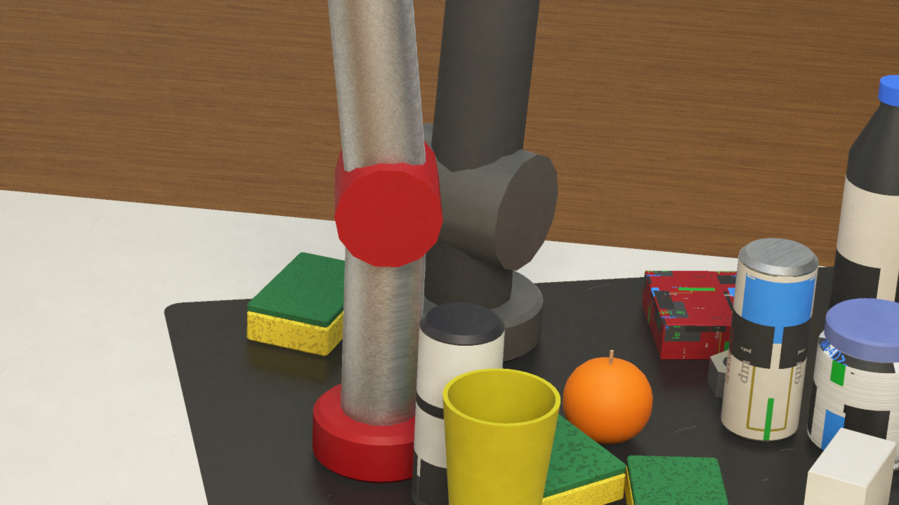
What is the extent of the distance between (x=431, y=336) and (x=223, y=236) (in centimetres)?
45.7

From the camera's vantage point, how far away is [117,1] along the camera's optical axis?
4912 mm

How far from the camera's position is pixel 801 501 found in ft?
5.01

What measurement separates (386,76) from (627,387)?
0.940 ft

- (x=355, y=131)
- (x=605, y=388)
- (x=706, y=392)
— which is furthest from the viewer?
(x=706, y=392)

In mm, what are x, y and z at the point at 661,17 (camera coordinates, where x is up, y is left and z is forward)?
(502, -451, 4975)

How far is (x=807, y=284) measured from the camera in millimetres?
1544

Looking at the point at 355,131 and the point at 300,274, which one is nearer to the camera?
the point at 355,131

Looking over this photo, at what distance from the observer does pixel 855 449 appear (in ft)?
4.91

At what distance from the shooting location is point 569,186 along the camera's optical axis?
4145mm

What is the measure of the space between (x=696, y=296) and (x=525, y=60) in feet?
0.78

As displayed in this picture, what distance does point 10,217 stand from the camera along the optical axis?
6.126ft

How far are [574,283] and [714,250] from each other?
2.15m

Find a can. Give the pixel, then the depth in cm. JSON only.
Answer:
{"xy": [769, 339], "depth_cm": 155.4}

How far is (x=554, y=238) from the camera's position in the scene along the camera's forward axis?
3945 millimetres

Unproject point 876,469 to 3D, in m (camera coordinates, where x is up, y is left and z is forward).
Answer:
(-0.137, -0.270, 1.476)

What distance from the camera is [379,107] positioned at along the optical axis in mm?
1425
